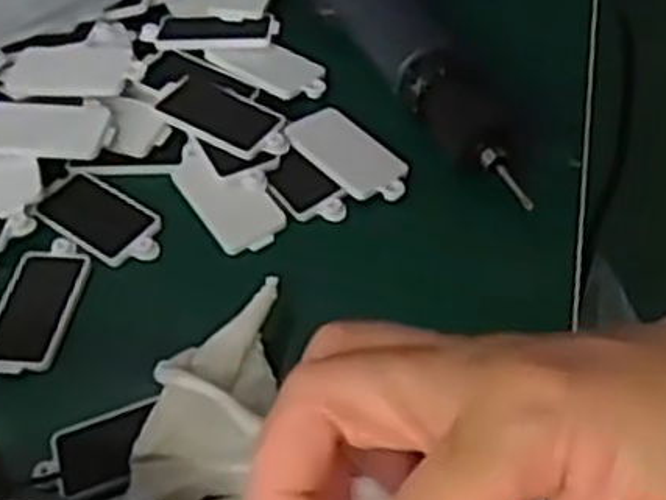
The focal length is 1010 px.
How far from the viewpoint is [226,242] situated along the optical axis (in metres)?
0.474

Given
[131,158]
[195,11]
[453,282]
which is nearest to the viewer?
[453,282]

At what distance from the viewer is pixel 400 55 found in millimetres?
500

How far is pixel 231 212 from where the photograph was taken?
0.478m

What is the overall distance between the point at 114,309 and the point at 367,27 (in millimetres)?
189

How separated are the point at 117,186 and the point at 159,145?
0.028 m

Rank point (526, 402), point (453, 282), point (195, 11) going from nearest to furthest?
point (526, 402)
point (453, 282)
point (195, 11)

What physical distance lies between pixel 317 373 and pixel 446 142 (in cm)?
25.8

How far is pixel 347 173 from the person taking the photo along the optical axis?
48.0 centimetres

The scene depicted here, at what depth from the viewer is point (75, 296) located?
46.9cm

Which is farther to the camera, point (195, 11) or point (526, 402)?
point (195, 11)

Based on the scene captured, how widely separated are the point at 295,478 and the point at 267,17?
0.370 m

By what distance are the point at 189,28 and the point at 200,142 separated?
0.275ft

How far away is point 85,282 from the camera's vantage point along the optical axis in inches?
18.65

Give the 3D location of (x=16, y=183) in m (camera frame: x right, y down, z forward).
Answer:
(-0.146, -0.031, 0.498)

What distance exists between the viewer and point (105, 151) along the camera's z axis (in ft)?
1.666

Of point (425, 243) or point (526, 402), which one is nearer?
point (526, 402)

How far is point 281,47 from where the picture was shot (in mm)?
544

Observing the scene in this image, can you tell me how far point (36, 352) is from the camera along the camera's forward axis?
0.449m

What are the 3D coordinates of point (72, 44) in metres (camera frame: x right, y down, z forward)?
(-0.133, -0.106, 0.550)

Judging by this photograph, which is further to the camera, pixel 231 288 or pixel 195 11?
pixel 195 11

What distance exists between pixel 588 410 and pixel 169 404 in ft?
0.703

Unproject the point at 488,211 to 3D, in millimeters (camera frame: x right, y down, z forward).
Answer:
(70, -17, 448)
